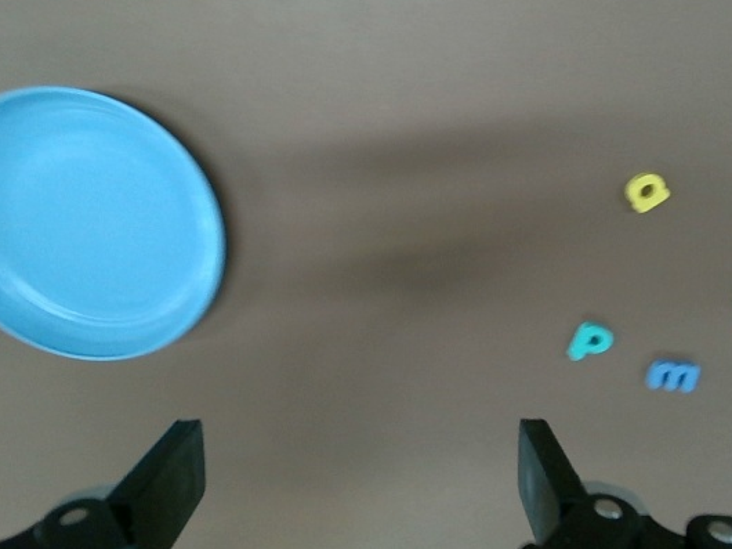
Input: need the TCP aimed at the blue plate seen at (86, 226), camera frame up or down? Answer in a sentence.
Output: Go up.
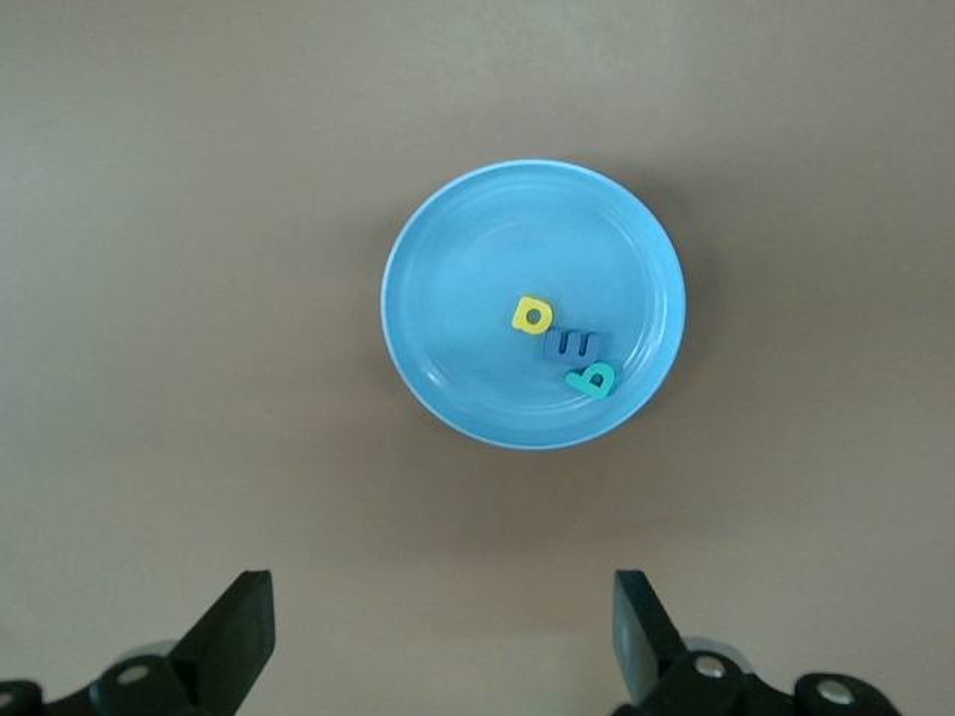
Input: need the TCP aimed at the blue plate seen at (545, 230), camera frame up or down? Answer in a sentence.
Output: Go up.
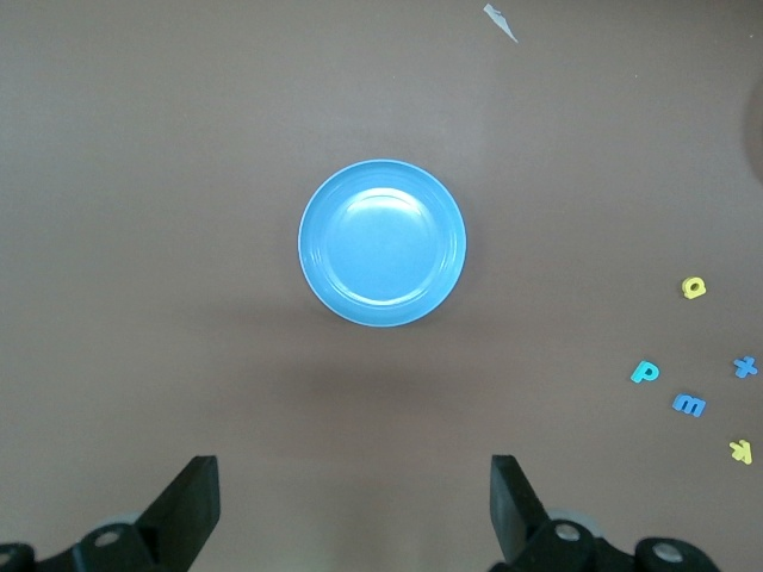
Input: need the TCP aimed at the blue plate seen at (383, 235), camera frame up or down? Answer in a sentence.
Output: Go up.
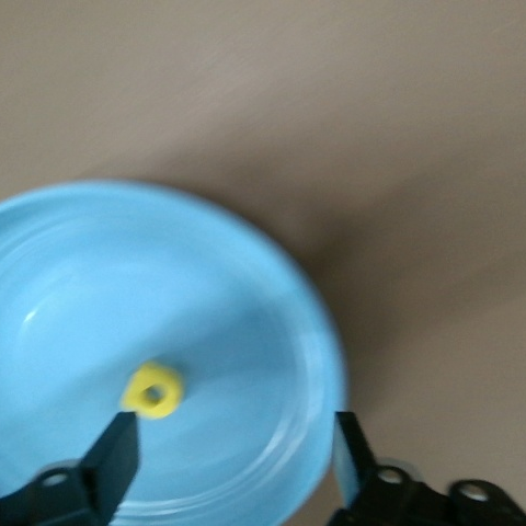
Input: need the TCP aimed at the blue plate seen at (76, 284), camera frame up or down? Answer in a sentence.
Output: Go up.
